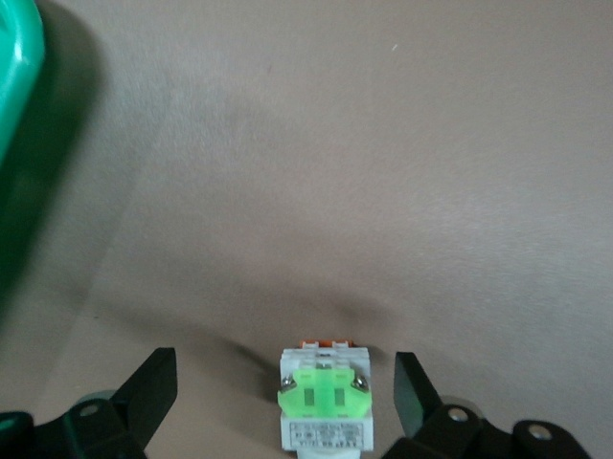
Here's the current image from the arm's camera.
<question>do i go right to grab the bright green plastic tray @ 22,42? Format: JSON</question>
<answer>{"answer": false}</answer>
